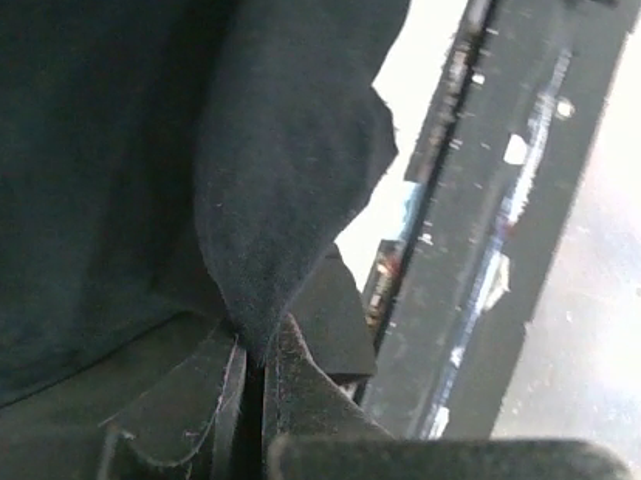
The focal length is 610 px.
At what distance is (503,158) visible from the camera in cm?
35.4

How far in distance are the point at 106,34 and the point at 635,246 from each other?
41.8 centimetres

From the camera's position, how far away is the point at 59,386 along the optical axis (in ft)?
0.679

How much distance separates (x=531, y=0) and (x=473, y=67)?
0.056 meters

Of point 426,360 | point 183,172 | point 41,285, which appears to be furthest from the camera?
point 426,360

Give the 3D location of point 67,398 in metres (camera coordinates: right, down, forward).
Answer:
(-0.087, 0.054, 0.201)

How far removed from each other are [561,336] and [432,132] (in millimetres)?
199

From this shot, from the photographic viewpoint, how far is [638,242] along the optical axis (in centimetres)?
47.2

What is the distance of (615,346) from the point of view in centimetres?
48.6

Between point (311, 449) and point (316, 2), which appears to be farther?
point (316, 2)

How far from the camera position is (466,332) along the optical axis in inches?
14.30

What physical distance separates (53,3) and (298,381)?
0.159 metres

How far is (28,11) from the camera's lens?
0.607 feet

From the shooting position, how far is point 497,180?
1.163ft

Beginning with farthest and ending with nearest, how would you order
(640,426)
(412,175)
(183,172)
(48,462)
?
(640,426) > (412,175) > (183,172) > (48,462)

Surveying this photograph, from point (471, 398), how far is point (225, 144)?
266 millimetres

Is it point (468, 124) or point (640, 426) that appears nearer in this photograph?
point (468, 124)

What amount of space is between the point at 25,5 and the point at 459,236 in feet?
0.801

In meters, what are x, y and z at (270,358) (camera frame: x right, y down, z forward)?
(-0.009, 0.020, 0.103)

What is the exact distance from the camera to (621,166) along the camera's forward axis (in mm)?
431

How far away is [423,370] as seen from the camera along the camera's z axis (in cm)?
34.9

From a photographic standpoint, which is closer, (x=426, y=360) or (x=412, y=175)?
(x=412, y=175)

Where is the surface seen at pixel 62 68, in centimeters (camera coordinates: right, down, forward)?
(-8.5, -5.6, 19.5)
